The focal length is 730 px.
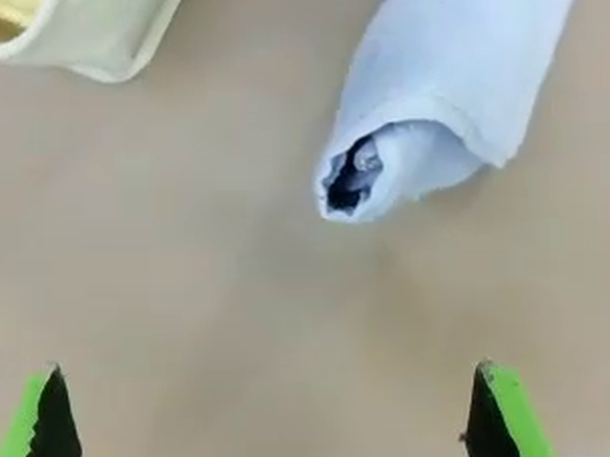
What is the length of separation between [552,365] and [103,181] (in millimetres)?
290

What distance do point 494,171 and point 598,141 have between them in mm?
64

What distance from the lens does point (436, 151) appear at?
254mm

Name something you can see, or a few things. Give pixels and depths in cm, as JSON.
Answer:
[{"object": "periwinkle-blue towel", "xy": [460, 35], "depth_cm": 24.7}]

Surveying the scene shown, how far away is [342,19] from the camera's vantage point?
39.7 cm

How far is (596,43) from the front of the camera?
0.383 m

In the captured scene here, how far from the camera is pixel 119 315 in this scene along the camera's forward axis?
0.434m

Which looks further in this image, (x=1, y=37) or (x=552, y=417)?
(x=552, y=417)

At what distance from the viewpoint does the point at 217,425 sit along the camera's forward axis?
436 mm

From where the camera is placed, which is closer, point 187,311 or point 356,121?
point 356,121

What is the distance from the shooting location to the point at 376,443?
427 mm

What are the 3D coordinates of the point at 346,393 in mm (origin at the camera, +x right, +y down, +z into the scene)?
(25, 99, 425)

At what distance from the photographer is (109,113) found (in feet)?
1.374

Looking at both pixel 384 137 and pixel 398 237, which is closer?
pixel 384 137

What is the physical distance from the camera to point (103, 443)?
448 mm

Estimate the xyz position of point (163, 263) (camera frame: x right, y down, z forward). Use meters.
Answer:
(-0.084, 0.021, 0.427)

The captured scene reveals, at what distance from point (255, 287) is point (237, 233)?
0.110 ft

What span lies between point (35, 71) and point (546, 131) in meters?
0.308
